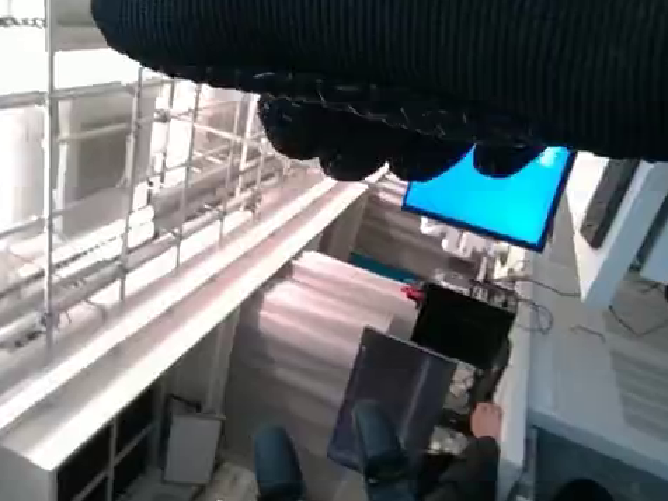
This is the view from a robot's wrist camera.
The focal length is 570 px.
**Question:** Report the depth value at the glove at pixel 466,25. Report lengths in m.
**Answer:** The distance from the camera to the glove at pixel 466,25 is 0.059 metres.

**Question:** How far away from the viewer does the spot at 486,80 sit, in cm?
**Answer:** Along the camera's viewing axis, the spot at 486,80 is 6.1 centimetres out.

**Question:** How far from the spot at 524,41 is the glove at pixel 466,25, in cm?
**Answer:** Going straight from the glove at pixel 466,25 to the spot at 524,41 covers 0.6 centimetres.

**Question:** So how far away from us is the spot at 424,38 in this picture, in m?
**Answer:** The spot at 424,38 is at a depth of 0.061 metres.

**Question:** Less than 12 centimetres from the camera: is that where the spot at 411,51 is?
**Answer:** yes

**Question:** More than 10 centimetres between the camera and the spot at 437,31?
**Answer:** no

